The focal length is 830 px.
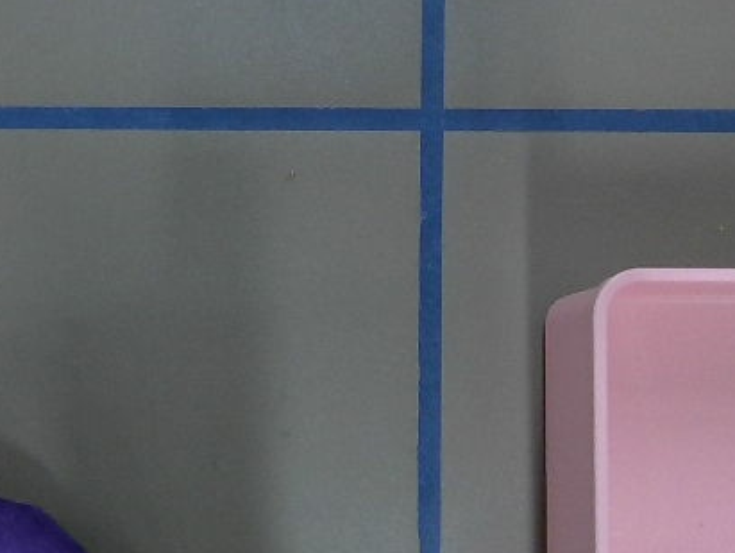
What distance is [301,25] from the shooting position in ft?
1.199

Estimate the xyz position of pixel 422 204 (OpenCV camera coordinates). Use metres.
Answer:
(0.024, -0.032, 0.366)

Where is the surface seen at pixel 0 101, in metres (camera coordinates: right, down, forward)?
(-0.164, -0.078, 0.362)

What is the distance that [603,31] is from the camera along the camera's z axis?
1.210 ft

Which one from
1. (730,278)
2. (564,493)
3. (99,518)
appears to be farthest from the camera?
(99,518)

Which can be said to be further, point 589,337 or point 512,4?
point 512,4

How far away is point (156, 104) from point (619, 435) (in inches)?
9.79

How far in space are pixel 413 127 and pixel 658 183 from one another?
110mm

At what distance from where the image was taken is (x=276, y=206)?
36.4 centimetres

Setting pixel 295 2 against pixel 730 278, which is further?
pixel 295 2

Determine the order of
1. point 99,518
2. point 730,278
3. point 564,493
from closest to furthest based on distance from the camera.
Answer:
1. point 730,278
2. point 564,493
3. point 99,518

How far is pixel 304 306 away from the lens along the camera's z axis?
36.4 cm

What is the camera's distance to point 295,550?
1.187 feet

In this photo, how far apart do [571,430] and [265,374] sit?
0.436 ft

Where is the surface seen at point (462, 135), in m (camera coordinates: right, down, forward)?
(0.042, -0.062, 0.366)

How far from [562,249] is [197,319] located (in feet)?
0.536

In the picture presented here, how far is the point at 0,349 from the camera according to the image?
14.19 inches

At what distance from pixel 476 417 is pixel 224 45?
19.9cm

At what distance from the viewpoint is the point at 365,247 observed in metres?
0.365

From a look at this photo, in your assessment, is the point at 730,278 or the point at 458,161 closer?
the point at 730,278

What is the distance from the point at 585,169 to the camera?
1.206ft

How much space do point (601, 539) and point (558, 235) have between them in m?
0.145

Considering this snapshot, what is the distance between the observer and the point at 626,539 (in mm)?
361
